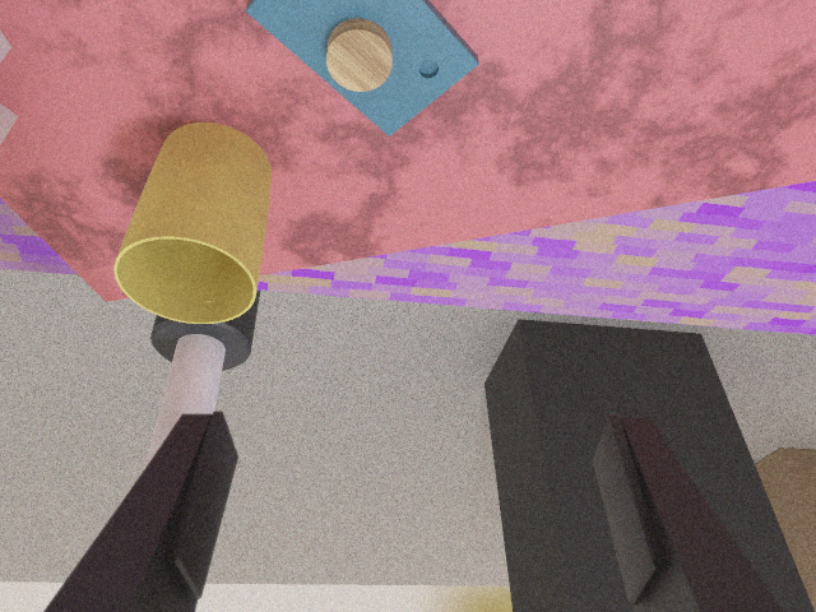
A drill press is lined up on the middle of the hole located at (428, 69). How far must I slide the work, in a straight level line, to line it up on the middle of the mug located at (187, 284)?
6.4 inches
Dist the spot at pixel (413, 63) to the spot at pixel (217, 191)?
5.4 inches
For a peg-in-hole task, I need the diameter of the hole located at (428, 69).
0.5 inches
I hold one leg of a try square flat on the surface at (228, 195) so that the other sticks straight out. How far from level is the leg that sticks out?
1 deg
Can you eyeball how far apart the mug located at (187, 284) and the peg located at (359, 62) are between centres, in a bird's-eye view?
5.4 inches
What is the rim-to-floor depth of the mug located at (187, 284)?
3.9 inches
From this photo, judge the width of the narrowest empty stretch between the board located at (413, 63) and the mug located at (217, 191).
2.8 inches
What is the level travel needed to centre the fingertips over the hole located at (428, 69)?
3.5 inches
